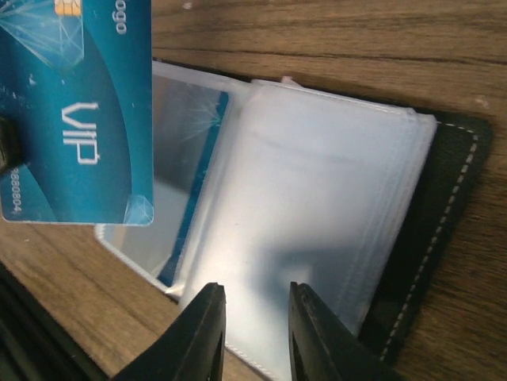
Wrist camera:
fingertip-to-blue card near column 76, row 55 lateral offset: 6.0 centimeters left.
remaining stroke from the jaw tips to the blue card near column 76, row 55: 3.8 centimeters.
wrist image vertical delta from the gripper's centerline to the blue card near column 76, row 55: 6.9 centimeters up.
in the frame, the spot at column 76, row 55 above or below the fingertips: Above.
